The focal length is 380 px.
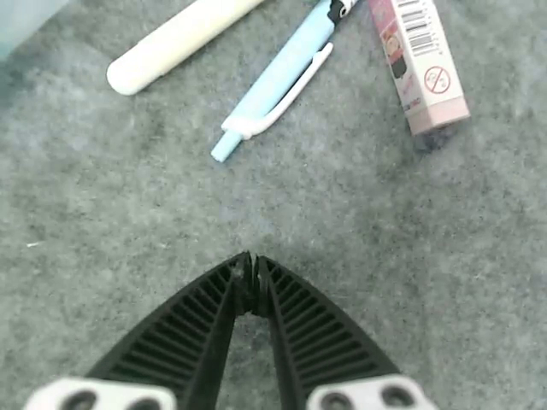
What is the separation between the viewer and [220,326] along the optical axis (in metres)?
0.103

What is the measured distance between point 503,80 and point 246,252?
0.413 ft

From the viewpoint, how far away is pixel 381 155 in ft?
0.484

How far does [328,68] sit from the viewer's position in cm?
14.7

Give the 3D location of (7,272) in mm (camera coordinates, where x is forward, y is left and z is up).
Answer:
(122, 87, -21)

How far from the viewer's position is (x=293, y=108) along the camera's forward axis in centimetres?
14.3

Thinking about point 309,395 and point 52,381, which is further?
point 52,381

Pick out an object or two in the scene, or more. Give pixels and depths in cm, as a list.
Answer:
- light blue pen [274, 78]: 13.7 cm
- pink box [418, 60]: 13.8 cm
- cream pen [175, 38]: 12.9 cm

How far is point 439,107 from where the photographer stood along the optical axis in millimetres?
139

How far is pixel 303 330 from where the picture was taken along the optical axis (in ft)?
0.313

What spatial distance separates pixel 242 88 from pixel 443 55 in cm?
7.3

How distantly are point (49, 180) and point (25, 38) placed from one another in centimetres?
4.8

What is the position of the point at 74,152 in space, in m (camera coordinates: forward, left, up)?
(0.127, 0.068, 0.017)

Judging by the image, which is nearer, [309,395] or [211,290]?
[309,395]

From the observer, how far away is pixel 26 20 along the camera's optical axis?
126mm

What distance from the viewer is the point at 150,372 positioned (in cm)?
8.1

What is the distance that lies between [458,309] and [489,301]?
0.014 metres

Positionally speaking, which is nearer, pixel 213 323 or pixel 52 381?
pixel 213 323
